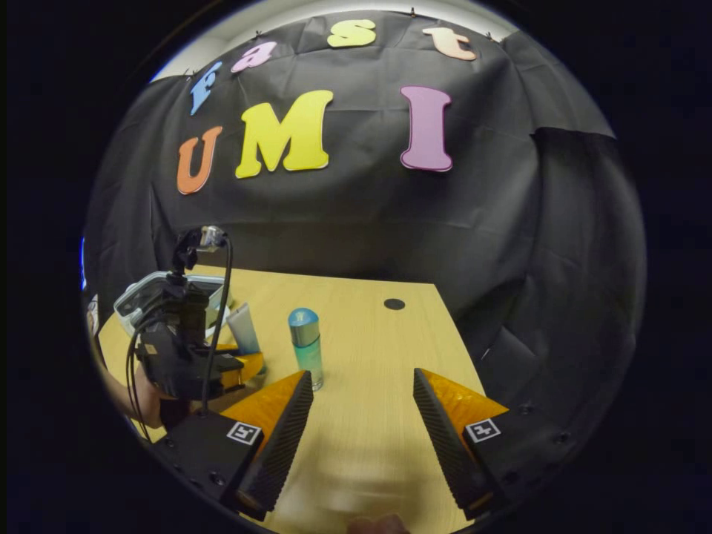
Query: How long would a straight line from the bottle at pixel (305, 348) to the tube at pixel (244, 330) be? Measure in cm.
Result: 10.1 cm
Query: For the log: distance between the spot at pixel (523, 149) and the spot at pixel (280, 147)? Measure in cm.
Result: 86.0 cm
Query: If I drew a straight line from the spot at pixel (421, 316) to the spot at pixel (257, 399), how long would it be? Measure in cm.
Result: 51.3 cm
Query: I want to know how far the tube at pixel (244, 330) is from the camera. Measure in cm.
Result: 29.8 cm
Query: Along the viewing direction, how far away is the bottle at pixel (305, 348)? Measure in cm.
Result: 27.8 cm
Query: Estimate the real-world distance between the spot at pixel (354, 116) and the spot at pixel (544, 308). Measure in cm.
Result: 102.0 cm
